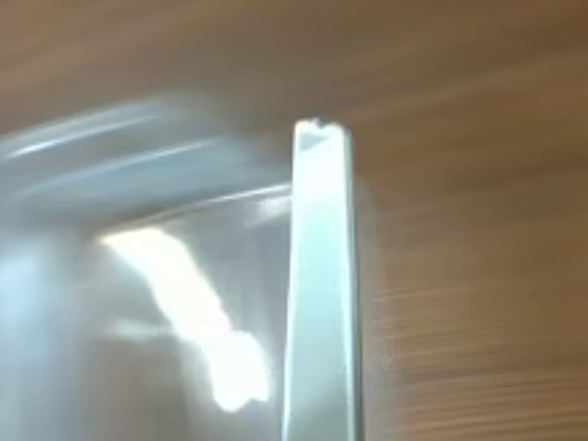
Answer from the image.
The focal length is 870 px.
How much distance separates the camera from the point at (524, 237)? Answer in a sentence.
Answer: Along the camera's viewing axis, the point at (524, 237) is 28.5 centimetres out.
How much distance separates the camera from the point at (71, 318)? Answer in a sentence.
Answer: Along the camera's viewing axis, the point at (71, 318) is 37.8 centimetres out.
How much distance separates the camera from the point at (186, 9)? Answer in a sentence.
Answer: Along the camera's viewing axis, the point at (186, 9) is 35.9 centimetres out.
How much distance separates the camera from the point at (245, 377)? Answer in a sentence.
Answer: Along the camera's viewing axis, the point at (245, 377) is 33.4 centimetres out.
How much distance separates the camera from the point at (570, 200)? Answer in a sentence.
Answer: Along the camera's viewing axis, the point at (570, 200) is 27.9 centimetres out.
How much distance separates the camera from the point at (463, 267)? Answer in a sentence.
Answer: Along the camera's viewing axis, the point at (463, 267) is 29.5 centimetres out.
